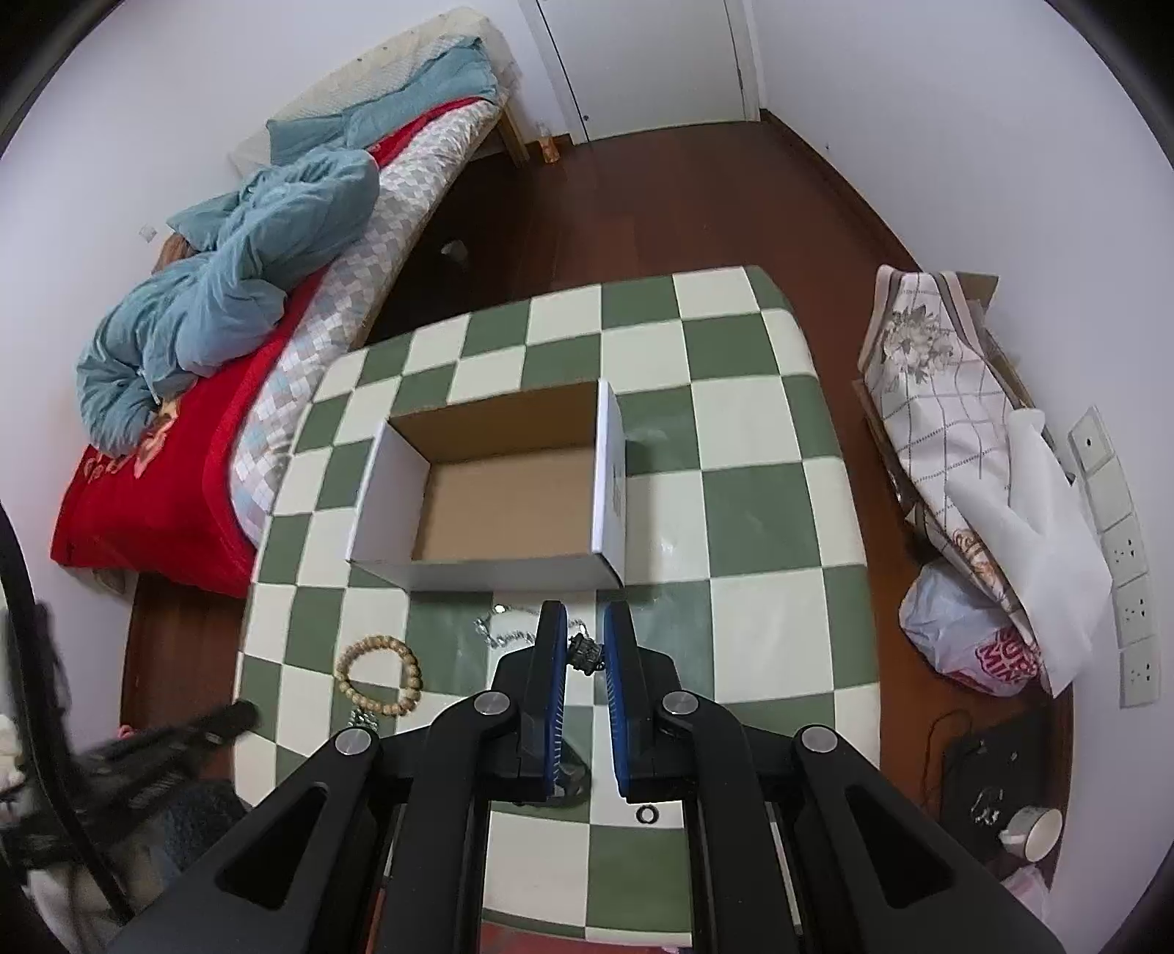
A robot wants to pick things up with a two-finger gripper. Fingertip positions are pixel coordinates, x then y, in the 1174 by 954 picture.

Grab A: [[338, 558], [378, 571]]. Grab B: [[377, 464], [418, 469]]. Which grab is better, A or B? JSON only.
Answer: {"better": "B", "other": "finger_hits_object"}

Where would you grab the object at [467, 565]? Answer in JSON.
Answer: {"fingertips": [[469, 599], [473, 553]]}

